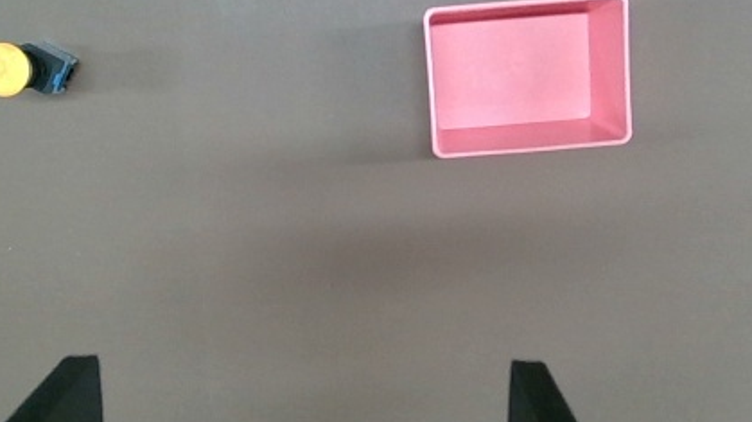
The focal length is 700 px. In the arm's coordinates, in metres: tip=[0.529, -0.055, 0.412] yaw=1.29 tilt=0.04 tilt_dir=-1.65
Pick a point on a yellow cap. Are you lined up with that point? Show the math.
Yellow cap: pixel (4, 69)
Spot straight below the gripper: (361, 134)
Gap right in the image ~ -0.253 m
Gap up in the image ~ 0.059 m
Image right, in the arm's axes = (cos(yaw), sin(yaw)) = (cos(1.29), sin(1.29)) = (0.277, 0.961)
Image up, in the arm's axes = (-sin(yaw), cos(yaw)) = (-0.961, 0.277)
Move = gap right * image right + gap up * image up = -0.253 * (0.277, 0.961) + 0.059 * (-0.961, 0.277) = (-0.127, -0.227) m
New position = tip + move = (0.529, -0.055) + (-0.127, -0.227) = (0.402, -0.282) m
Length of the move = sqrt((-0.127)**2 + (-0.227)**2) = 0.260 m
Lined up (within 0.02 m)? 0.260 >= 0.02, so no
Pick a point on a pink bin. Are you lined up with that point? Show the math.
Pink bin: pixel (526, 72)
Spot straight below the gripper: (361, 134)
Gap right in the image ~ 0.134 m
Gap up in the image ~ 0.050 m
Image right, in the arm's axes = (cos(yaw), sin(yaw)) = (cos(1.29), sin(1.29)) = (0.277, 0.961)
Image up, in the arm's axes = (-sin(yaw), cos(yaw)) = (-0.961, 0.277)
Move = gap right * image right + gap up * image up = 0.134 * (0.277, 0.961) + 0.050 * (-0.961, 0.277) = (-0.011, 0.143) m
New position = tip + move = (0.529, -0.055) + (-0.011, 0.143) = (0.518, 0.088) m
Length of the move = sqrt((-0.011)**2 + 0.143**2) = 0.143 m
Lined up (within 0.02 m)? 0.143 >= 0.02, so no
